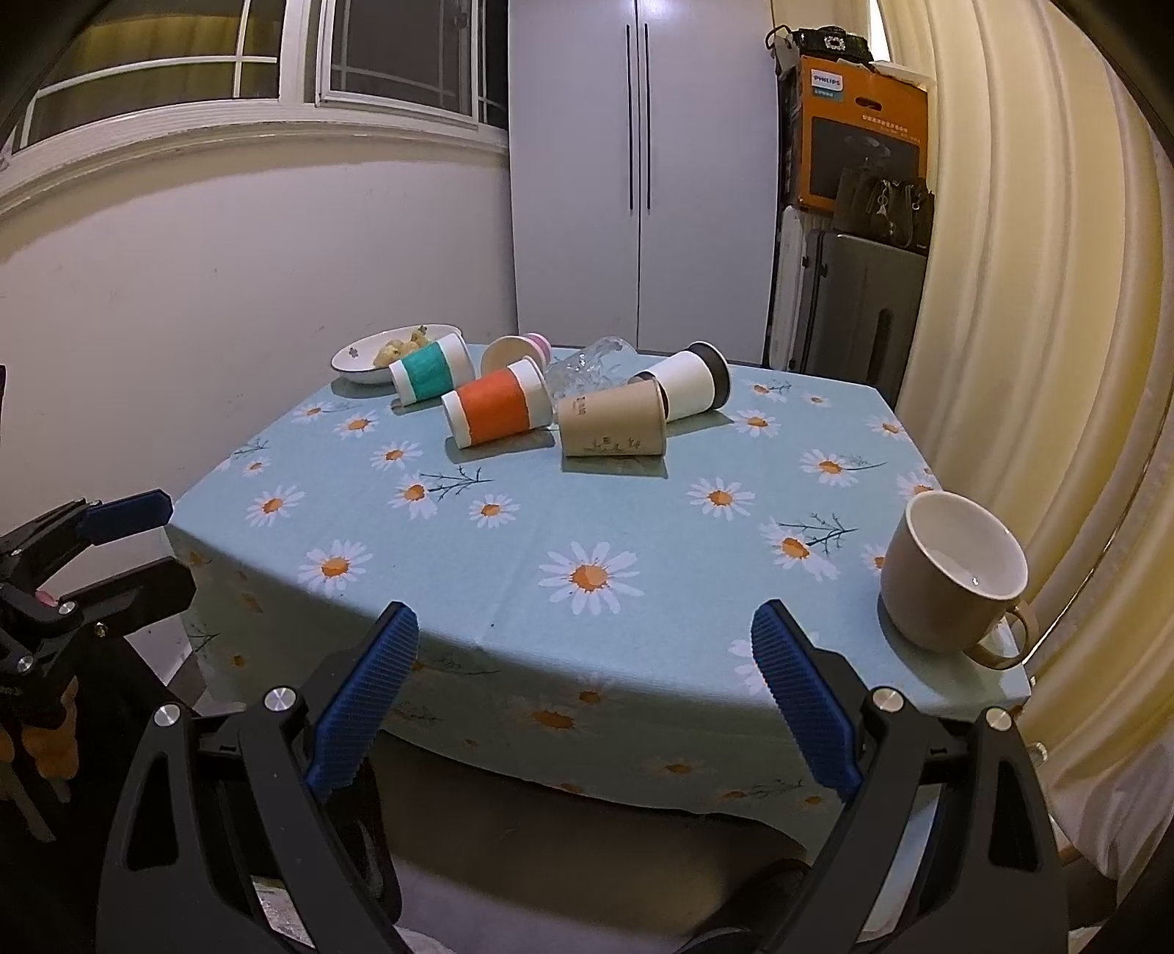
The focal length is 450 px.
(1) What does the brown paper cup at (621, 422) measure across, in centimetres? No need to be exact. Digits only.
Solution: 6
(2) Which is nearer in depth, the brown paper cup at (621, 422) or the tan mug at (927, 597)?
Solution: tan mug
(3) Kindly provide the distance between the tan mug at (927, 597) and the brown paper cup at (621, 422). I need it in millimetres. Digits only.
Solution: 264
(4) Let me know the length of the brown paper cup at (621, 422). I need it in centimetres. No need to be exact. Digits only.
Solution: 9
